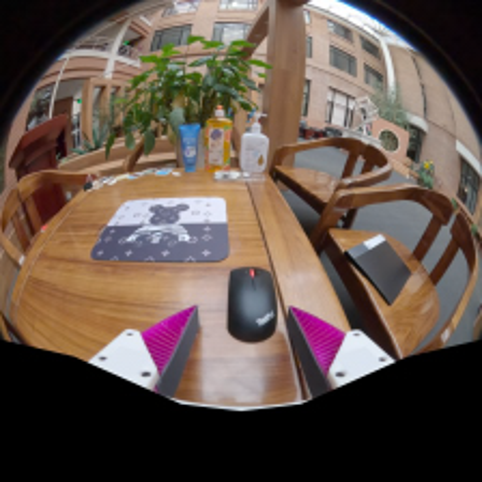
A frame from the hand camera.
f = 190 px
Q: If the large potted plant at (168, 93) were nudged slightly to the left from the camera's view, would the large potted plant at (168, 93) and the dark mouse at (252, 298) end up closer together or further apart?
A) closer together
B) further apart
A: B
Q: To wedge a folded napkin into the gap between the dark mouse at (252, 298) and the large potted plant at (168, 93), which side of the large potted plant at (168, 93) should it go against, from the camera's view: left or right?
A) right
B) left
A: A
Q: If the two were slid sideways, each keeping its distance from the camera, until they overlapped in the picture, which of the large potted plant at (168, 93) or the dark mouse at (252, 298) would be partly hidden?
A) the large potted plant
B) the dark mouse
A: A
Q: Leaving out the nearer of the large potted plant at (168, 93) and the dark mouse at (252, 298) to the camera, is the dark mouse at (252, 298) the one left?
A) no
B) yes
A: A
